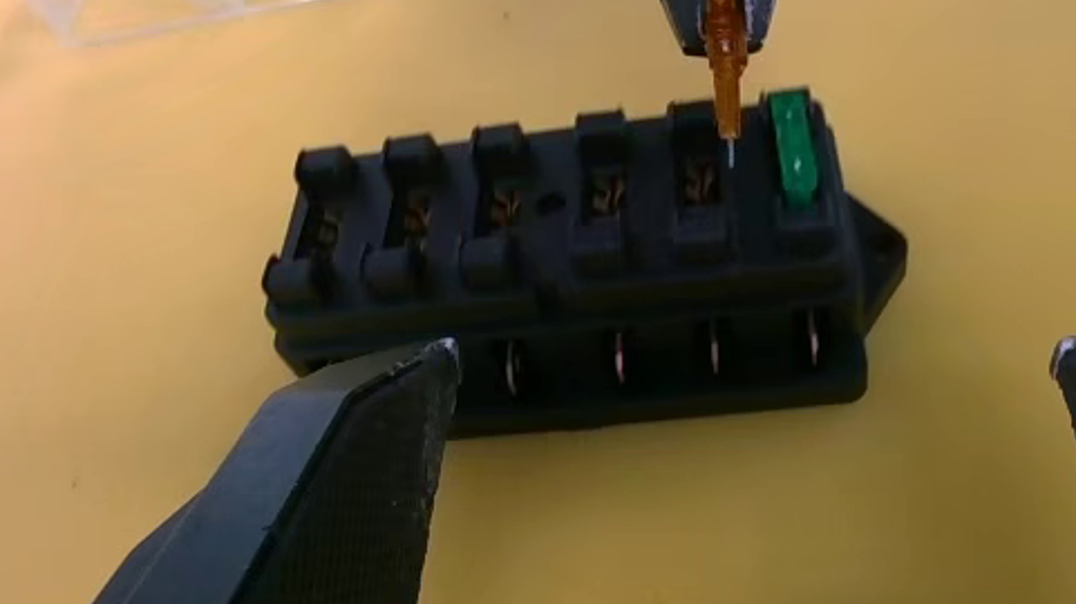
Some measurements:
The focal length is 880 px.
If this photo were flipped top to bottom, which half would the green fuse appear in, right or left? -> right
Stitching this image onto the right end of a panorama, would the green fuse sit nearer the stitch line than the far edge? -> no
